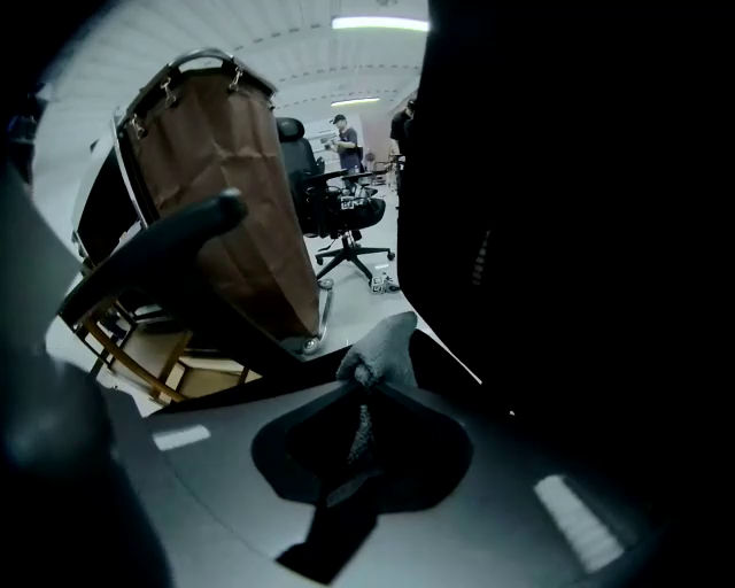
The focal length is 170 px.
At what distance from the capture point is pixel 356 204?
86.4 centimetres

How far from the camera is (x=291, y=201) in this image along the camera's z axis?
56.1cm

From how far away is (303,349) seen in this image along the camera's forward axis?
61.1 cm

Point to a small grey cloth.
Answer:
[380, 349]

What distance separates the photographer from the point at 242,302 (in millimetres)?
499
